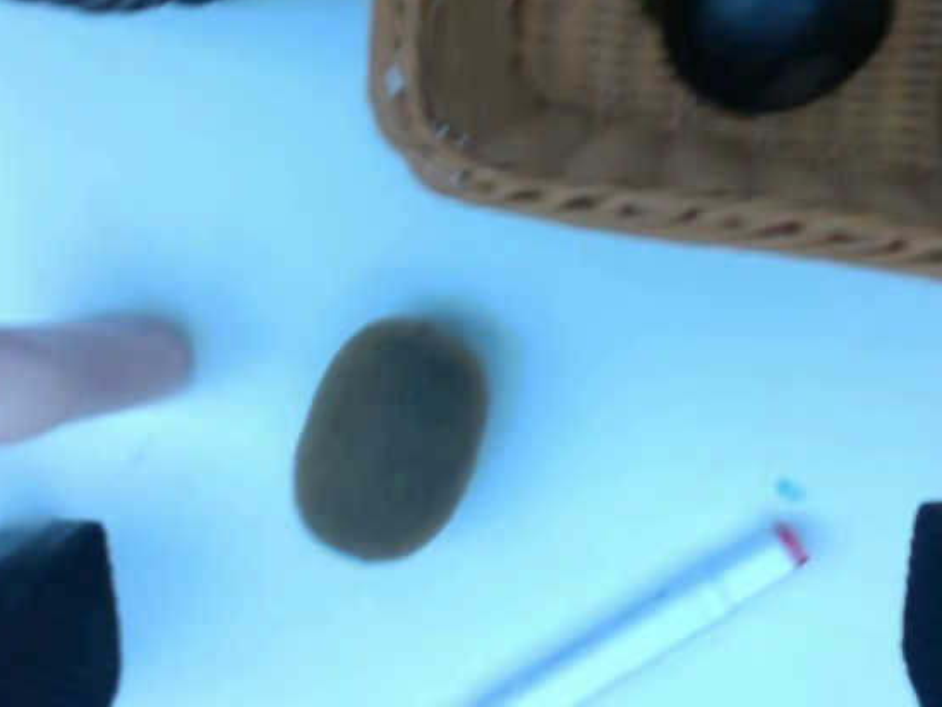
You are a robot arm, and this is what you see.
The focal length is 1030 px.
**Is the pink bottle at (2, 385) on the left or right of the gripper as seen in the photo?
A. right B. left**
B

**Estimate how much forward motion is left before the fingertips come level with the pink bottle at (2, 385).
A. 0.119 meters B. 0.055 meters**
A

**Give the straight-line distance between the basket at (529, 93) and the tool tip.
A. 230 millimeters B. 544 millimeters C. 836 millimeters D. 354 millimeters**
A

